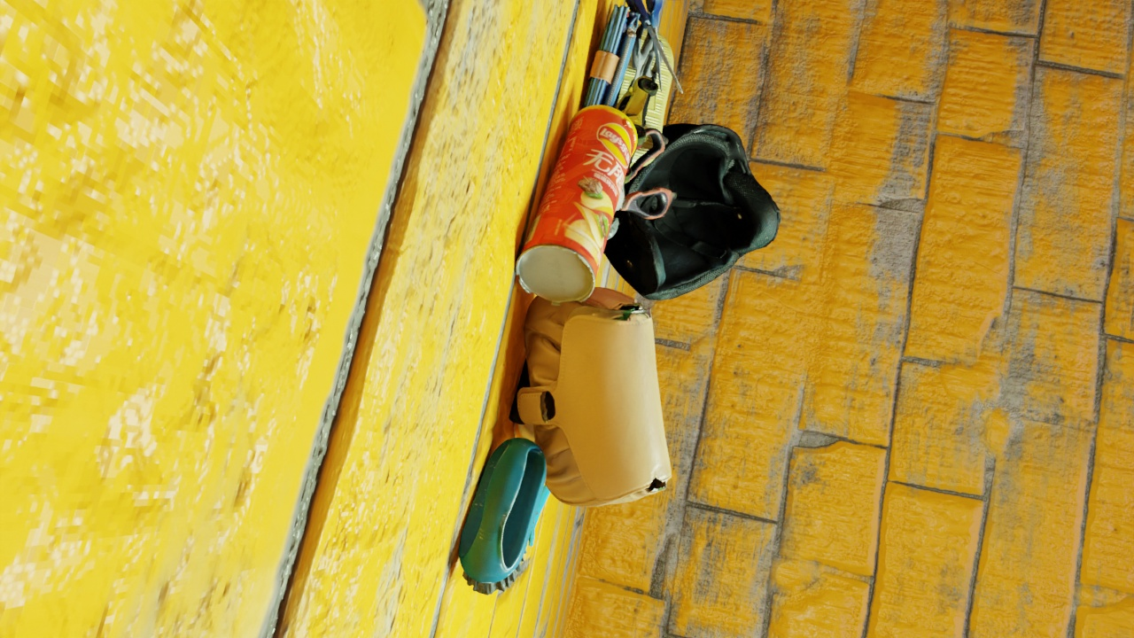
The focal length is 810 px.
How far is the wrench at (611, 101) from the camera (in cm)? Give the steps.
Opposite edges: (628, 17), (608, 237)
True span across the line of sight: about 26.6 cm
Apparent span = sqrt((628 - 608)^2 + (237 - 17)^2) = 221 px
Depth = focal length * true span / apparent span = 810 * 26.6 / 221 = 97.5 cm
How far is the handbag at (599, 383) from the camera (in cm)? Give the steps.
Opposite edges: (596, 287), (595, 506)
True span across the line of sight: about 20.1 cm
Apparent span = sqrt((596 - 595)^2 + (506 - 287)^2) = 219 px
Depth = focal length * true span / apparent span = 810 * 20.1 / 219 = 74.3 cm
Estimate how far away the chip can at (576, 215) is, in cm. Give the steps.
Opposite edges: (612, 106), (547, 300)
True span across the line of sight: about 18.7 cm
Apparent span = sqrt((612 - 547)^2 + (300 - 106)^2) = 205 px
Depth = focal length * true span / apparent span = 810 * 18.7 / 205 = 73.9 cm
